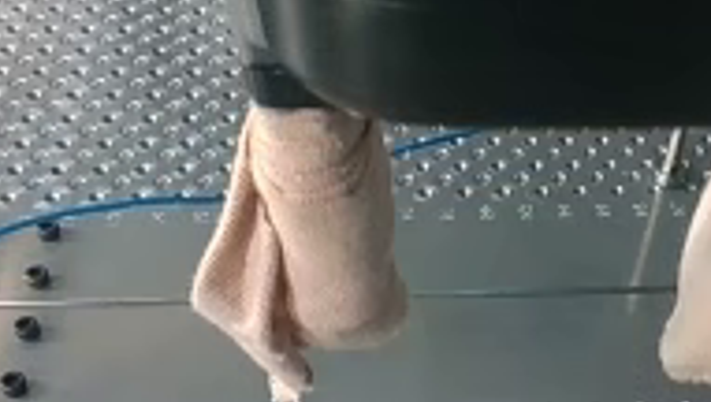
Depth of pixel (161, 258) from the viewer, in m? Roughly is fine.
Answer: 0.53 metres
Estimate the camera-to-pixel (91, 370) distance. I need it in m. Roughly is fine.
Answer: 0.49 metres
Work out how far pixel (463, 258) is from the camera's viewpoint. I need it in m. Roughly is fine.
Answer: 0.54 metres
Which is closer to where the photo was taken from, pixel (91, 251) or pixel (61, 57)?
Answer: Pixel (91, 251)
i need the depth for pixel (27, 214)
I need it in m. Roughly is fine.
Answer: 0.56 metres
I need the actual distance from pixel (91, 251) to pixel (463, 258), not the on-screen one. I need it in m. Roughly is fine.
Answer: 0.17 metres
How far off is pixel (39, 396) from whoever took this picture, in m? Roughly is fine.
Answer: 0.48 metres
